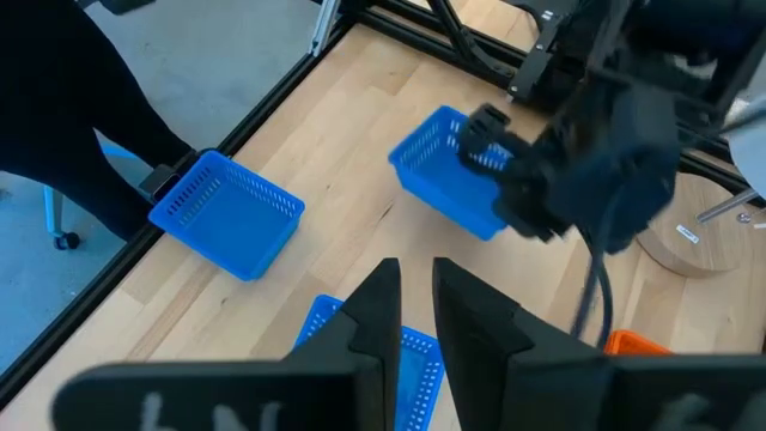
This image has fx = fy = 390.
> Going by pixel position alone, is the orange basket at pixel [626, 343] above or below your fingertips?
The orange basket at pixel [626, 343] appears below the fingertips in the photo.
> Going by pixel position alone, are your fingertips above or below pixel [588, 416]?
In the picture, the fingertips are above pixel [588, 416].
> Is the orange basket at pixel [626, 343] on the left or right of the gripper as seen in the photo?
My answer: right.
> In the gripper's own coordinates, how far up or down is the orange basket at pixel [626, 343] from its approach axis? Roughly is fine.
Shift 22 cm down.
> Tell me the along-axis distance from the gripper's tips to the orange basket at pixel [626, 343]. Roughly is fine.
About 24 cm along the axis.
